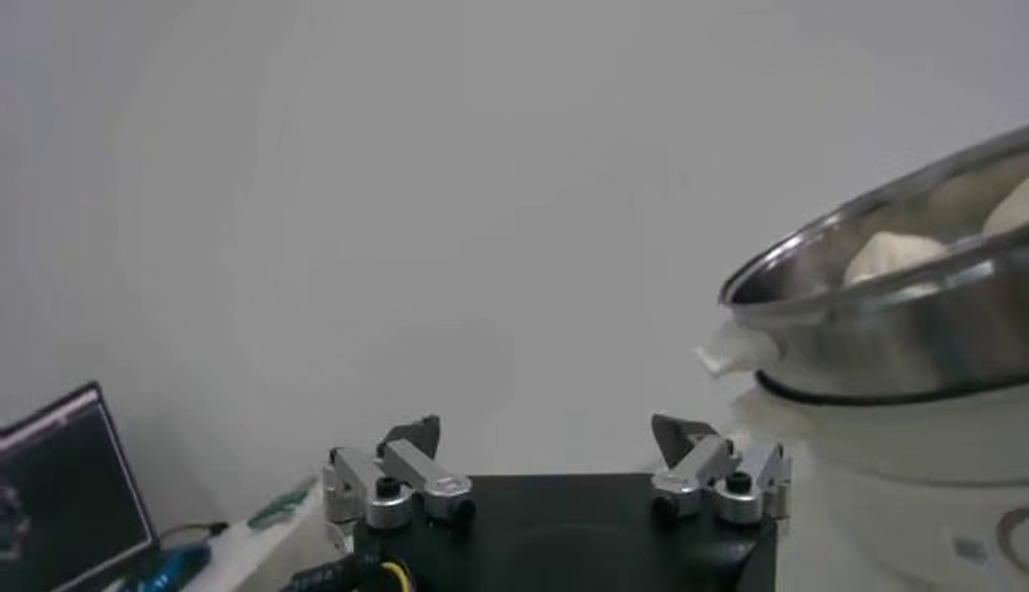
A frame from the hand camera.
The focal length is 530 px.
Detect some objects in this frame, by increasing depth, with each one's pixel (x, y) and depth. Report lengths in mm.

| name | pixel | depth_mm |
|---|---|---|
| metal steamer pot | [920, 374] | 277 |
| black computer monitor | [73, 513] | 675 |

